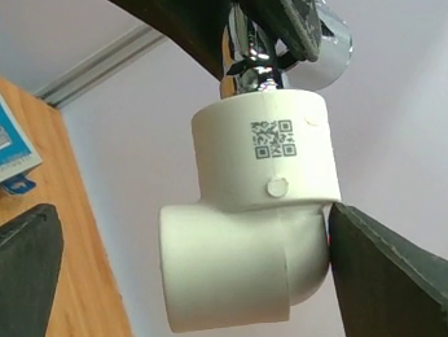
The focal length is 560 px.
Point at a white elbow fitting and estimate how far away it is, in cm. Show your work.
Location: (241, 239)
Edges: (237, 96), (259, 322)
Span in pixels = √((259 - 237)² + (322 - 96)²) = 227 px
True span ≈ 5.6 cm
Distance = focal length · true span / span in pixels = 560 · 5.6 / 227 = 13.8 cm
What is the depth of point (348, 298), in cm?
13.1
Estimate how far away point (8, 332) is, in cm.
11.0
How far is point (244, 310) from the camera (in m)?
0.135
